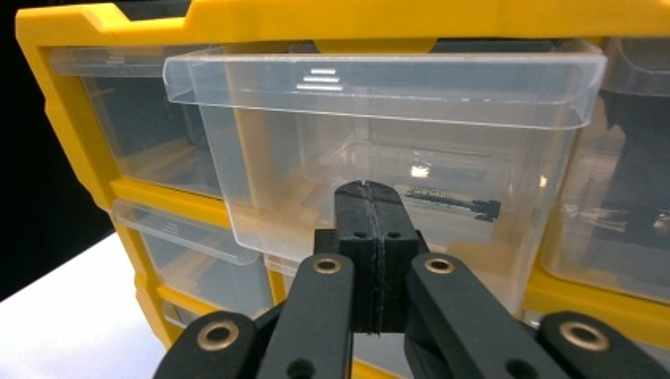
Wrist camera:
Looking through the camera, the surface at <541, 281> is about 12 cm away.
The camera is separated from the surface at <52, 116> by 20 cm.
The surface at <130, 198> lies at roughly 22 cm from the camera.
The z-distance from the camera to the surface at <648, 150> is 9 cm.
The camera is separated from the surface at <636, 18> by 7 cm.
